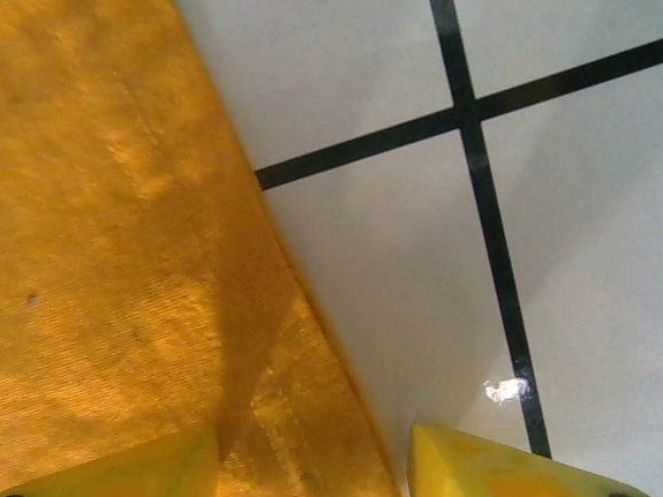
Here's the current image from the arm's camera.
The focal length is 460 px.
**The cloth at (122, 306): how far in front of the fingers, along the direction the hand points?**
0.9 centimetres

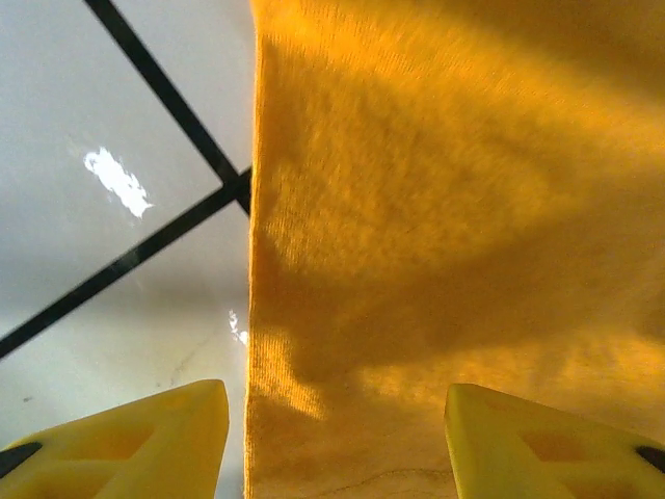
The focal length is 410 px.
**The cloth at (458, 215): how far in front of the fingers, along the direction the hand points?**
1.9 centimetres

